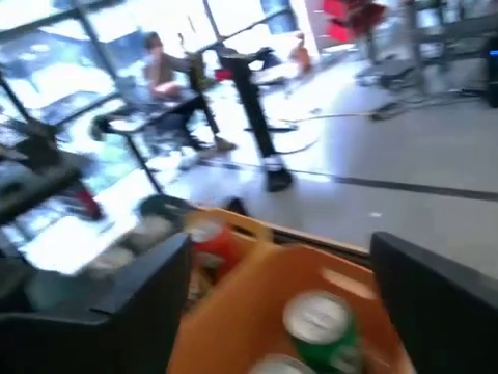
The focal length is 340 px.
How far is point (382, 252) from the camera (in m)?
0.098
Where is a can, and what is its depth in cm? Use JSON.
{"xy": [317, 317], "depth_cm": 30.7}
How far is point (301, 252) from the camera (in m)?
0.401
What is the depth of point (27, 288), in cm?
57.1
